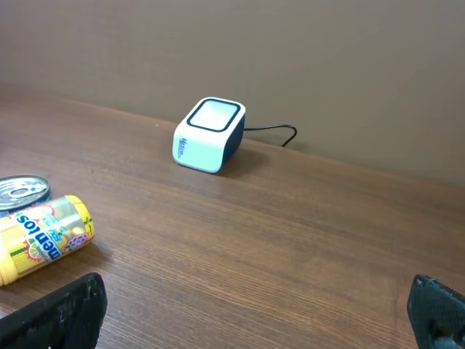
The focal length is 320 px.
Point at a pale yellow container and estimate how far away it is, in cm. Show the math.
Location: (18, 242)
Edges: (18, 211), (44, 265)
Size in the image = sqrt((44 - 18)^2 + (265 - 211)^2) = 60 px
Physical size: about 5.6 cm
Distance from the camera = focal length * physical size / size in the image = 320 * 5.6 / 60 = 29.9 cm
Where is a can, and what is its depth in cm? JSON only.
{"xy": [15, 192], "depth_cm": 35.4}
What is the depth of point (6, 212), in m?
0.327
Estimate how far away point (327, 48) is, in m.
0.543
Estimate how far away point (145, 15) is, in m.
0.617
